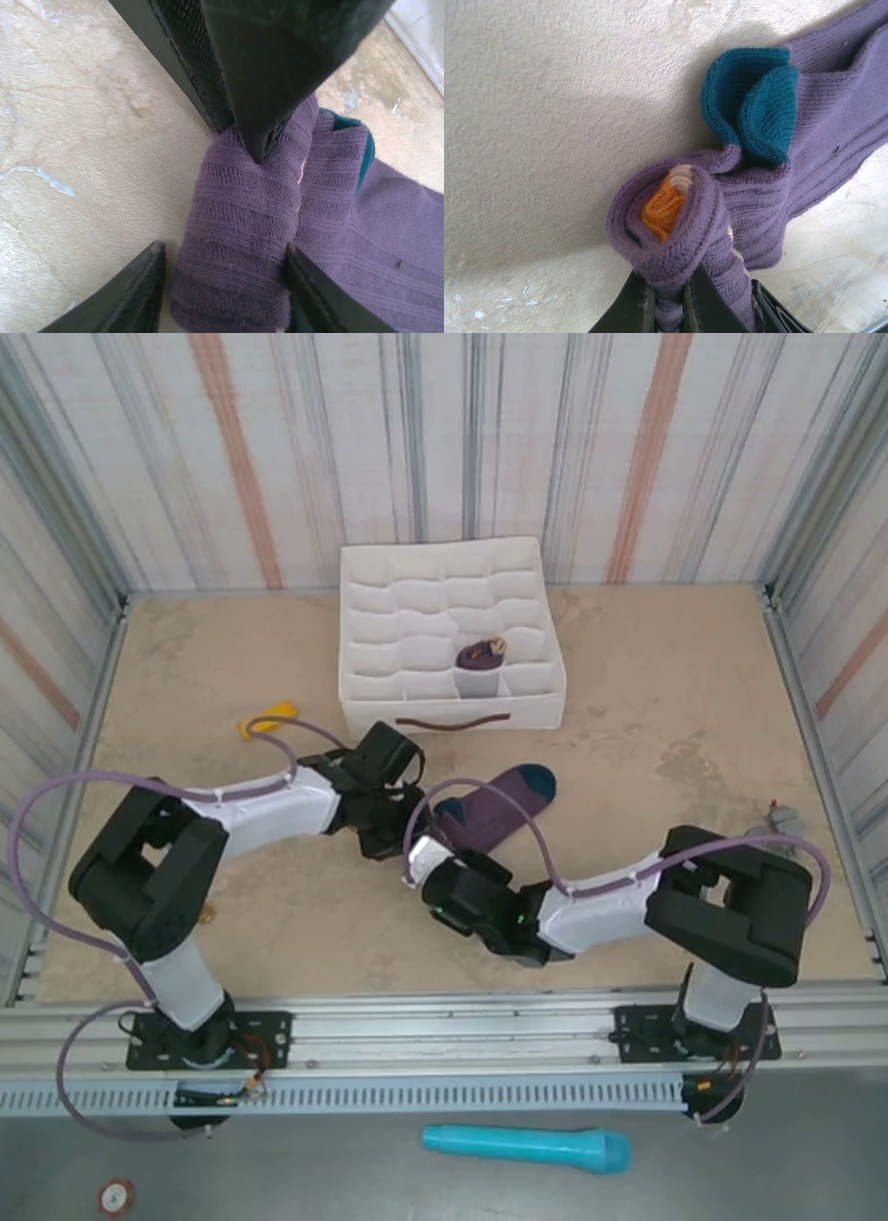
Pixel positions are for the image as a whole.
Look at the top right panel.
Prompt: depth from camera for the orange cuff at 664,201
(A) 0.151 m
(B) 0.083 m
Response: B

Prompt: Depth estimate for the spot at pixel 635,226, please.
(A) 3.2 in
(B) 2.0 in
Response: A

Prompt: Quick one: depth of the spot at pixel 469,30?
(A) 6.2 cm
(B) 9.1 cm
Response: A

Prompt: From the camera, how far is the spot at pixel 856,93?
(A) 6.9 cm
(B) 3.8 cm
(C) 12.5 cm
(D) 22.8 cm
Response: C

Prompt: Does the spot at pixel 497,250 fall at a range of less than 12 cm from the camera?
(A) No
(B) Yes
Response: B

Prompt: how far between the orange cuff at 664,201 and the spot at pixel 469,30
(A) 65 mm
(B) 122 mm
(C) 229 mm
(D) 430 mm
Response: A

